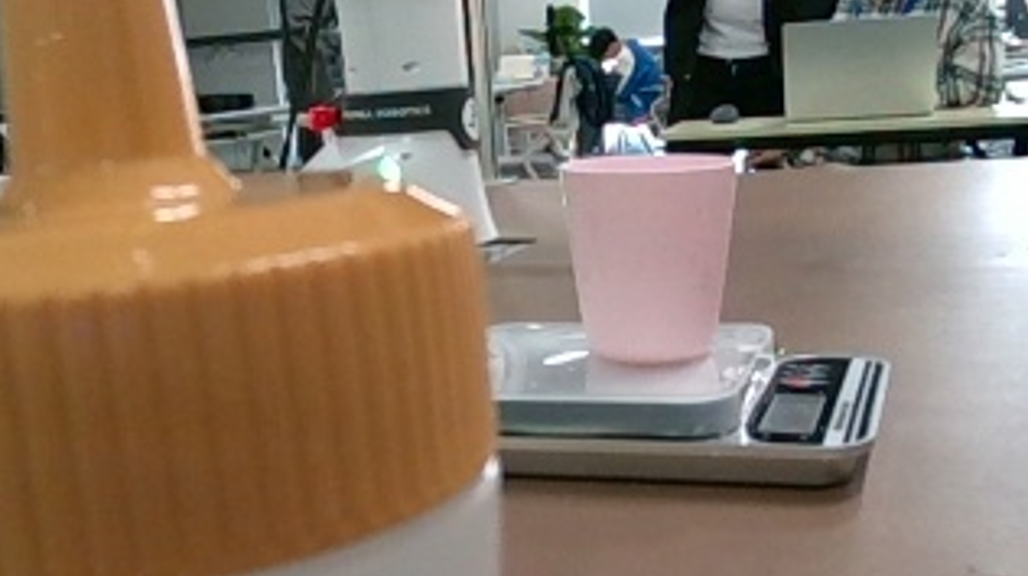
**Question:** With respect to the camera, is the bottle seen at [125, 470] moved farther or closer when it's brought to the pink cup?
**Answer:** Farther

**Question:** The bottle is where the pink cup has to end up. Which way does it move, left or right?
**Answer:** Left

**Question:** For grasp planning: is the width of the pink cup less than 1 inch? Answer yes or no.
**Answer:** No

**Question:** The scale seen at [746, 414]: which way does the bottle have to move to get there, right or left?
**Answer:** Right

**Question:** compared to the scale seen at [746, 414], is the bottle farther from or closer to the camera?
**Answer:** Closer

